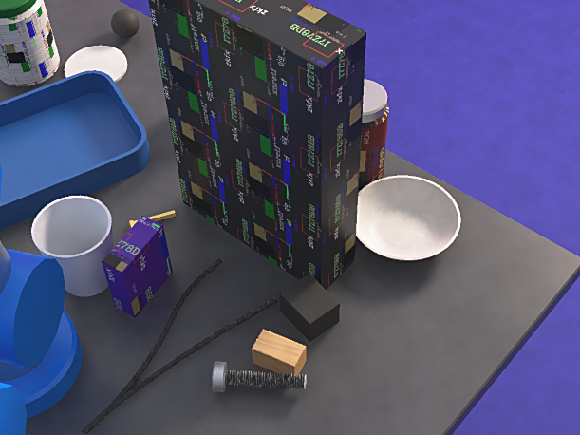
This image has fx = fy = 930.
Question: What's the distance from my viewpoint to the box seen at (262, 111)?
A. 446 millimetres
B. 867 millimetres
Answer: B. 867 millimetres

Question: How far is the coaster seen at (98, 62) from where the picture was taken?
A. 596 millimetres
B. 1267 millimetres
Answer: B. 1267 millimetres

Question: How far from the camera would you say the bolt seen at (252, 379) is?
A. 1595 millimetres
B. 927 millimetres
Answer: B. 927 millimetres

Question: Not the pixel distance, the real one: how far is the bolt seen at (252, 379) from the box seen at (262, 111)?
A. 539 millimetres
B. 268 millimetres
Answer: B. 268 millimetres

